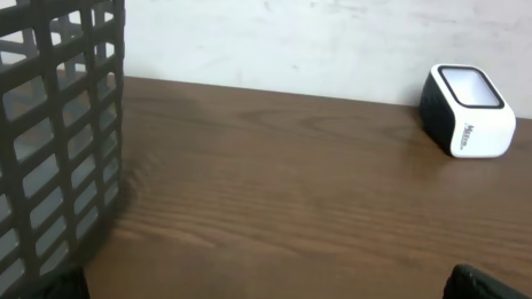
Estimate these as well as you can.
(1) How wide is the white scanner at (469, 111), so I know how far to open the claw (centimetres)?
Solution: 11.9 cm wide.
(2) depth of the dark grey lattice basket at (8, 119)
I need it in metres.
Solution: Roughly 0.160 m from the viewpoint.
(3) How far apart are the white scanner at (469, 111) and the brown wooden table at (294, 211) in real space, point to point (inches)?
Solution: Straight line: 10.4 in.
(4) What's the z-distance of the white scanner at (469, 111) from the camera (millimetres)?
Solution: Maybe 457 mm.
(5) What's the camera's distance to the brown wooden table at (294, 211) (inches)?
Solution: I'd estimate 14.5 in.
